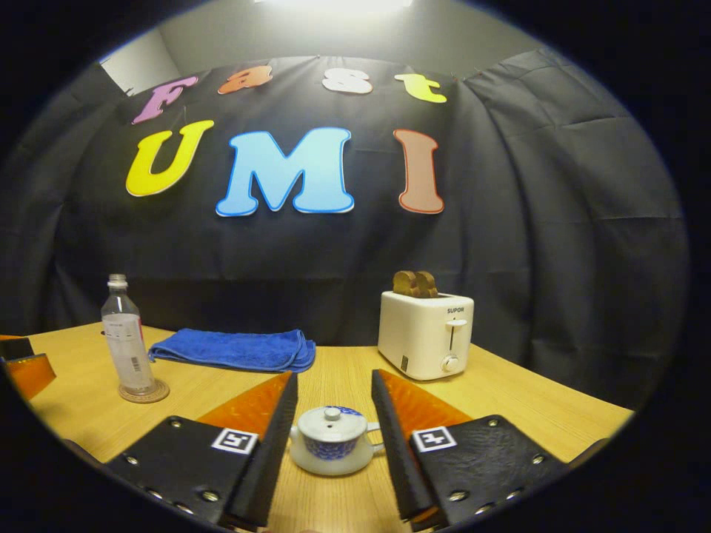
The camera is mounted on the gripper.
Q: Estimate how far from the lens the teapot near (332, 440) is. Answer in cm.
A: ~14 cm.
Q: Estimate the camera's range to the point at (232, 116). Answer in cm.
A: ~53 cm.
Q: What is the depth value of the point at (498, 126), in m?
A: ~0.60 m.
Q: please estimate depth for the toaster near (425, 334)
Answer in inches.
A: ~14 in.
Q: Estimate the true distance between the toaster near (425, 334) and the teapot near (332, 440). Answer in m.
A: ~0.26 m.
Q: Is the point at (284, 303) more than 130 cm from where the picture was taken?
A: No.
